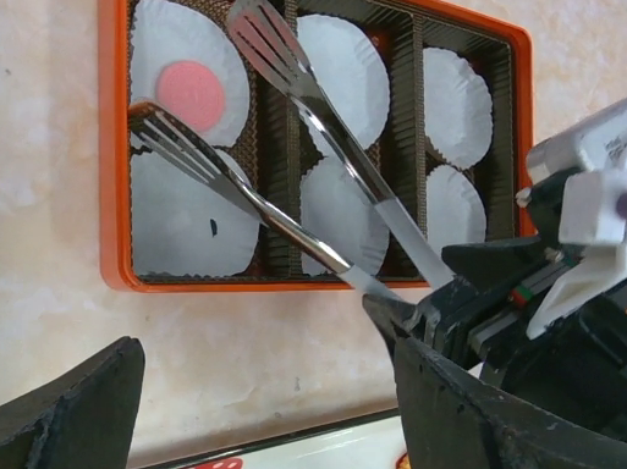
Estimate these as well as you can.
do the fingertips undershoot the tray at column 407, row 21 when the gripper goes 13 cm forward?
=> Yes.
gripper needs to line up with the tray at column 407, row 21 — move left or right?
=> Right.
